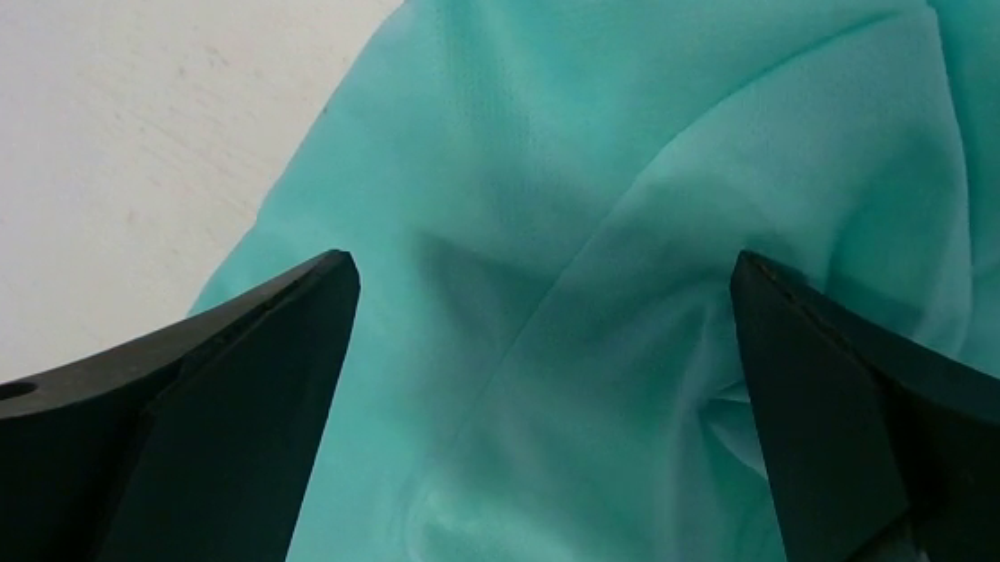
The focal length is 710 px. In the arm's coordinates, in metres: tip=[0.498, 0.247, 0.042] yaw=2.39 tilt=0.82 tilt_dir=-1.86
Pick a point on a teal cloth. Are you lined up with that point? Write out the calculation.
Teal cloth: pixel (801, 8)
Spot straight below the gripper: (576, 250)
Offset right in the image ~ 0.047 m
Offset up in the image ~ 0.054 m
Image right, in the arm's axes = (cos(yaw), sin(yaw)) = (cos(2.39), sin(2.39)) = (-0.731, 0.683)
Image up, in the arm's axes = (-sin(yaw), cos(yaw)) = (-0.683, -0.731)
Move = offset right * image right + offset up * image up = 0.047 * (-0.731, 0.683) + 0.054 * (-0.683, -0.731) = (-0.071, -0.007) m
New position = tip + move = (0.498, 0.247) + (-0.071, -0.007) = (0.427, 0.240) m
Length of the move = sqrt((-0.071)**2 + (-0.007)**2) = 0.071 m
Lined up (within 0.02 m)? 0.071 >= 0.02, so no
